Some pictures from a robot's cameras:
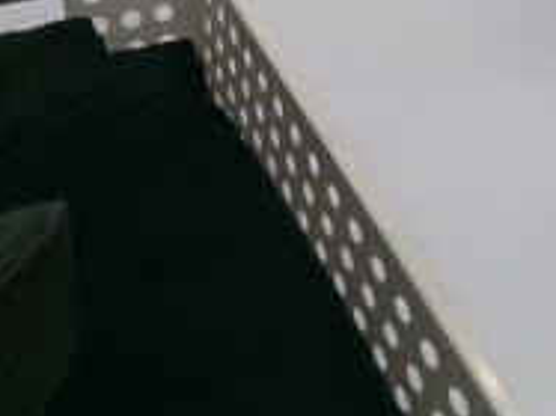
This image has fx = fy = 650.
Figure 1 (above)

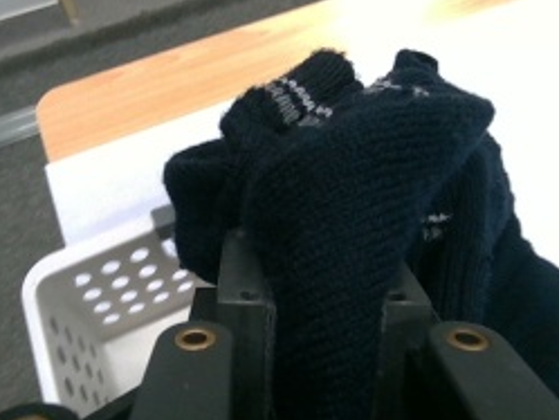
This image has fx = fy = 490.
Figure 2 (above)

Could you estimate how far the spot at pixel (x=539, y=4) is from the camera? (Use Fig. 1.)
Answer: Approximately 0.404 m.
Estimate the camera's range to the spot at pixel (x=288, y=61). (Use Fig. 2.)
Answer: Approximately 0.429 m.
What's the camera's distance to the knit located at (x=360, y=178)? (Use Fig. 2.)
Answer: Approximately 0.089 m.
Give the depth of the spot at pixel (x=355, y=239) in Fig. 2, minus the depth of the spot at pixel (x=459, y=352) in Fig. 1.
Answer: -0.079 m.
